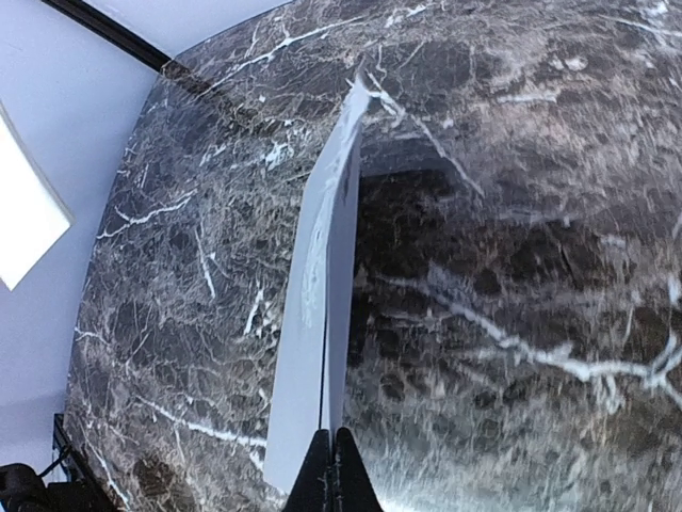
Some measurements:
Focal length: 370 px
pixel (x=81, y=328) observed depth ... 49 cm
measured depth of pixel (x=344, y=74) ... 31 cm
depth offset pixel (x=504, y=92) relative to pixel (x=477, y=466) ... 5 cm
